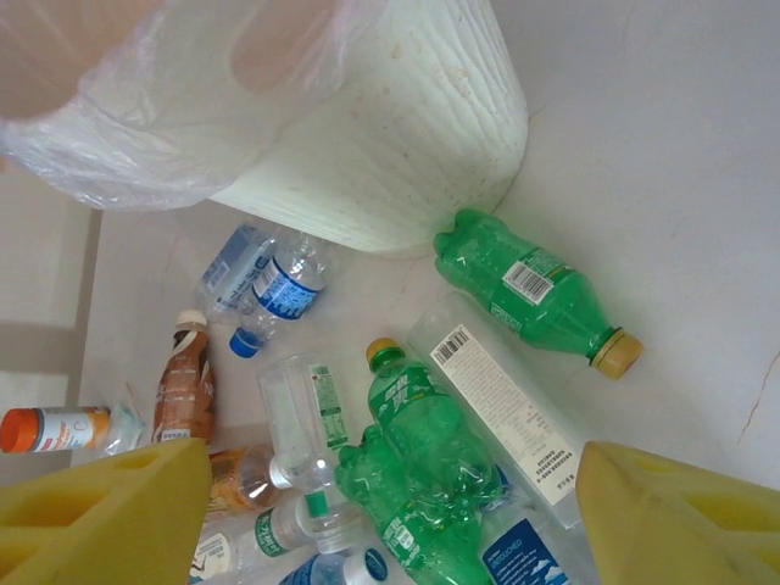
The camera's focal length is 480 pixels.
1. Consider two claims. First: the green bottle at (534, 293) is farther from the lens than the blue cap at (245, 344). Second: the blue cap at (245, 344) is farther from the lens than the green bottle at (534, 293). Which one is correct, the second claim or the first claim?
A: the second claim
B: the first claim
A: the second claim
2. Measuring x from the photo's centre, increasing to the right, is the blue cap at (245, 344)'s horizontal error negative or positive?
A: negative
B: positive
A: negative
3. To bring the yellow cap at (622, 350) horizontally closer to the blue cap at (245, 344), is moving it leftward in the image the wrong way?
A: no
B: yes
A: no
